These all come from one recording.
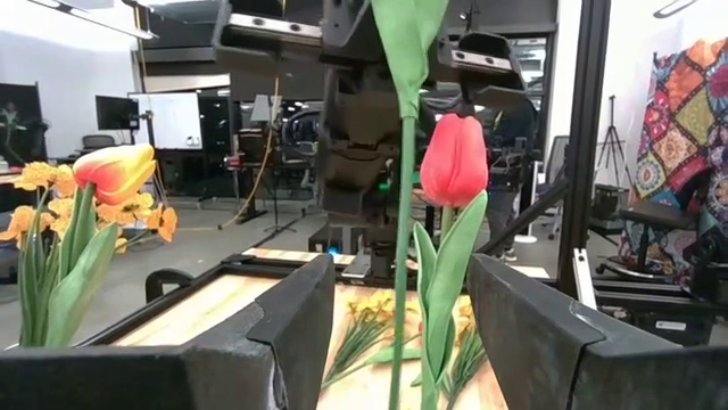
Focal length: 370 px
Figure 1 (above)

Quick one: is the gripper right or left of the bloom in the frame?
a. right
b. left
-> a.
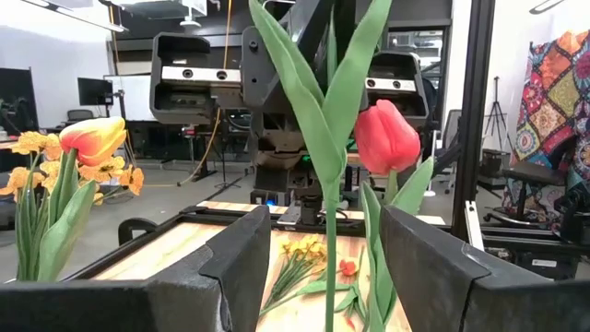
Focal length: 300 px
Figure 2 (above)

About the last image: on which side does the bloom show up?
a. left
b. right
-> a.
